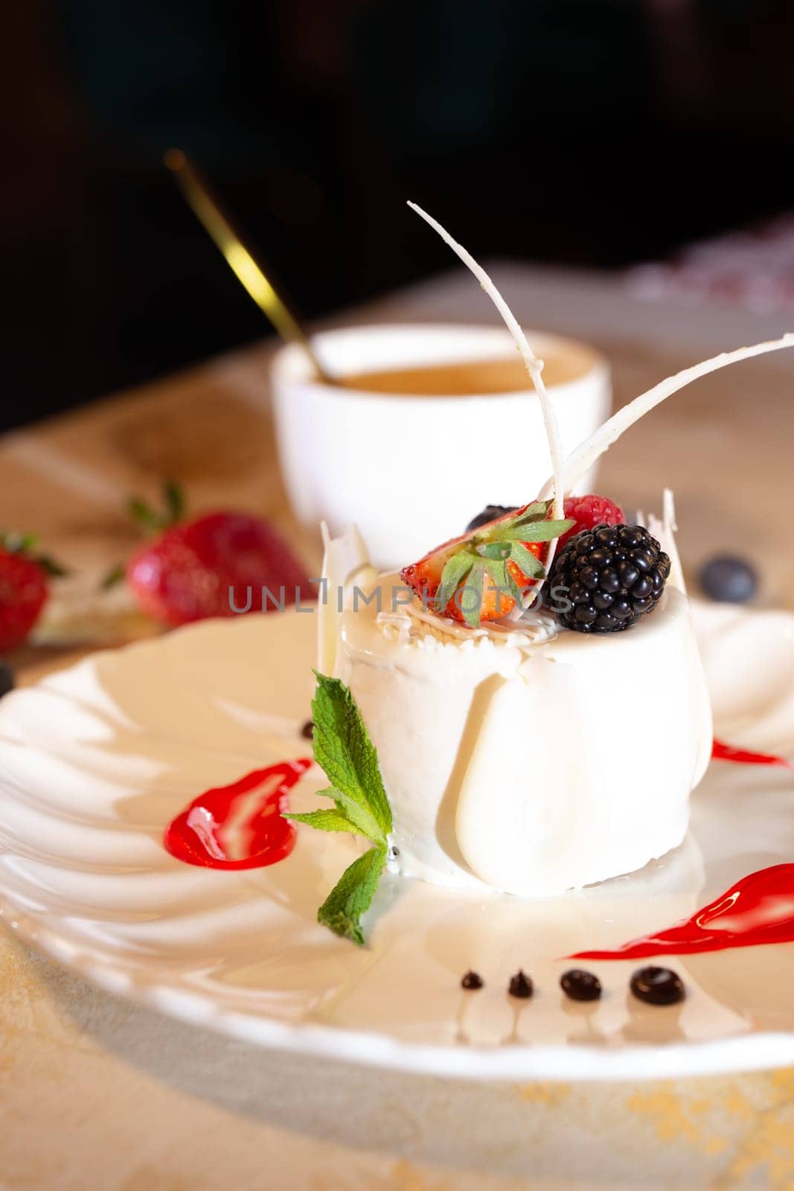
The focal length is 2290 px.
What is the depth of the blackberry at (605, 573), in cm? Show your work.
Endpoints: (546, 578), (668, 577)
Actual size ≈ 2.1 cm
Apparent size = sqrt((668 - 546)^2 + (578 - 577)^2) = 122 px
Distance = focal length * actual size / apparent size = 2290 * 2.1 / 122 = 39.4 cm
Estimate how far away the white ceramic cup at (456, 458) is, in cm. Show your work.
Endpoints: (273, 417), (608, 417)
Actual size ≈ 7.8 cm
Apparent size = 608 - 273 = 335 px
Distance = focal length * actual size / apparent size = 2290 * 7.8 / 335 = 53.3 cm
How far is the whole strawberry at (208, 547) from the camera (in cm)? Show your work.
Endpoints: (125, 576), (309, 577)
Actual size ≈ 4.4 cm
Apparent size = sqrt((309 - 125)^2 + (577 - 576)^2) = 184 px
Distance = focal length * actual size / apparent size = 2290 * 4.4 / 184 = 54.8 cm
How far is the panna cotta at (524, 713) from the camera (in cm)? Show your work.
Endpoints: (339, 673), (704, 673)
Actual size ≈ 6.4 cm
Apparent size = 704 - 339 = 365 px
Distance = focal length * actual size / apparent size = 2290 * 6.4 / 365 = 40.2 cm
